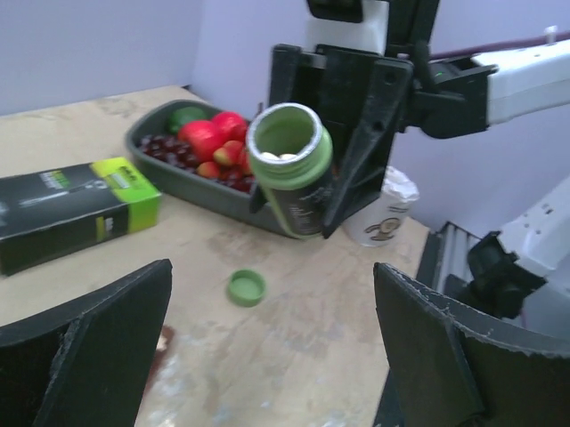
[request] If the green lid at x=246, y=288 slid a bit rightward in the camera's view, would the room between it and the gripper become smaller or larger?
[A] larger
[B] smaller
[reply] B
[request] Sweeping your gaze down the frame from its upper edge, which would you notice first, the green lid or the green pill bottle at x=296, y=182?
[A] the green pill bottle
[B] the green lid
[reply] A
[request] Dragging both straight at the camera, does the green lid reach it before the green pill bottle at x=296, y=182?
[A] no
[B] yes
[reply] A
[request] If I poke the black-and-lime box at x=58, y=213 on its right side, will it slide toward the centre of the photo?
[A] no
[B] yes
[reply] A
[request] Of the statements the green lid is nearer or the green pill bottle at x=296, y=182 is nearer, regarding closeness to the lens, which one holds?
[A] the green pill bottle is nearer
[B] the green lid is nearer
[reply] A
